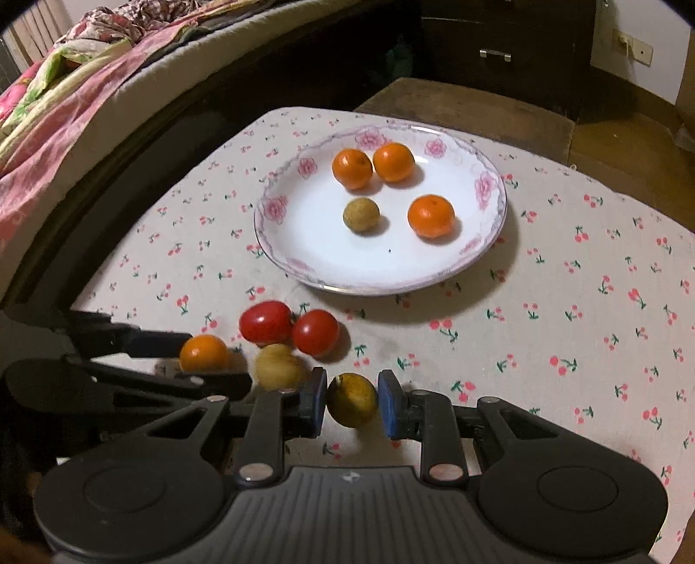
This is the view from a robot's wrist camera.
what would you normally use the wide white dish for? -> holding or serving food
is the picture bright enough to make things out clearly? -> yes, the table is well lit
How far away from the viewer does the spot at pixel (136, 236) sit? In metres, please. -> 0.31 m
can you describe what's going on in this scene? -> a black gripper is reaching over a table with a cherry-patterned cloth, with a small yellow-green round item between its fingers. more small round items in red, orange and pale yellow are lying nearby, and a white dish with pink flowers holds a few others. behind the table there's some colourful fabric on the left and dark furniture at the back.
